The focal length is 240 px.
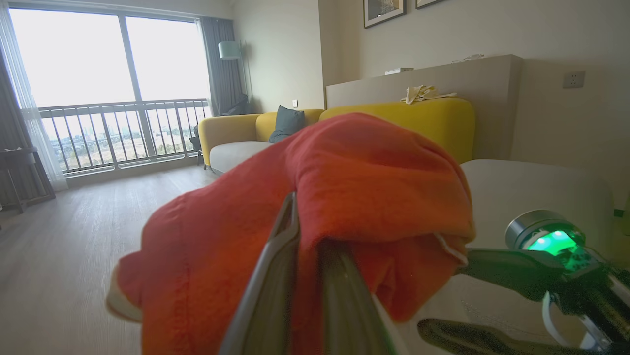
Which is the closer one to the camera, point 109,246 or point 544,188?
point 544,188

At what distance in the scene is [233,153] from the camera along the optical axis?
221.5cm

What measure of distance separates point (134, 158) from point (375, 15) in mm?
3339

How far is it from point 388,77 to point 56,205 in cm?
309.1

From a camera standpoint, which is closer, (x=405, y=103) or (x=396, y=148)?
(x=396, y=148)

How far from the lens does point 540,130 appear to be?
4.671ft

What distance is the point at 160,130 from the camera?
10.825 feet

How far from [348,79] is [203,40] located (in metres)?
2.24

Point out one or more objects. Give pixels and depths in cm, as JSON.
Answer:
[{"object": "red fabric", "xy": [384, 187], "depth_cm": 8.9}]

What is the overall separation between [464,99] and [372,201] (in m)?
1.63

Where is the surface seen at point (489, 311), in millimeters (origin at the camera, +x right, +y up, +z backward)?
(277, -223, -364)

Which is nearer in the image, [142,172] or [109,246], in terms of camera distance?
[109,246]

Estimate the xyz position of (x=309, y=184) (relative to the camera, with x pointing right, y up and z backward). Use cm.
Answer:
(-0.2, -0.5, -8.9)

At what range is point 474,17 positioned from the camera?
156.4cm

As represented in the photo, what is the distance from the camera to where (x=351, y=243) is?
3.37 inches

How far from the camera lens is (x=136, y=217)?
1.72 m

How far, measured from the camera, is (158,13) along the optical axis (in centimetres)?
302.3

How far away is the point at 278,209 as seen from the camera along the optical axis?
0.10 m
